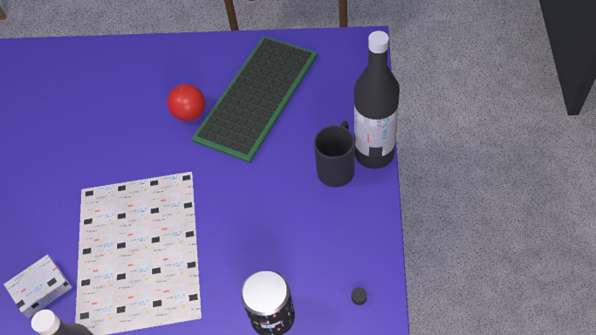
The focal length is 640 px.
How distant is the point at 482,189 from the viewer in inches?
80.96

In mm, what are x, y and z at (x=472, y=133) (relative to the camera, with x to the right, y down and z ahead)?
(598, -115, 2182)

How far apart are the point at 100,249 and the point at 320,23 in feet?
5.283

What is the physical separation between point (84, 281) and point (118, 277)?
0.194 ft

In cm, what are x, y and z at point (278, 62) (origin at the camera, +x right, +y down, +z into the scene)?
(-4.0, -21.9, 134.6)

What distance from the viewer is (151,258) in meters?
1.133

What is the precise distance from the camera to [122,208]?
1.197 metres

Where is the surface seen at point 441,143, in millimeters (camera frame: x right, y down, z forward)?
(490, -82, 2170)

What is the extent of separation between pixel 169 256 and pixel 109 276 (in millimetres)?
107

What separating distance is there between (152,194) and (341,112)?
1.311ft

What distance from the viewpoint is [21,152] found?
128.9 cm

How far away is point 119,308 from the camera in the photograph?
108.6cm

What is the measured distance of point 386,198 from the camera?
3.815 feet

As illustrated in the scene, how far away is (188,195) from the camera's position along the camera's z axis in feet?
3.938

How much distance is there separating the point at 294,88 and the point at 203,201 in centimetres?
30.4

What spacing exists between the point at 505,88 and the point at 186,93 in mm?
1414

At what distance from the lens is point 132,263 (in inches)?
44.56

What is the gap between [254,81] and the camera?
52.20 inches
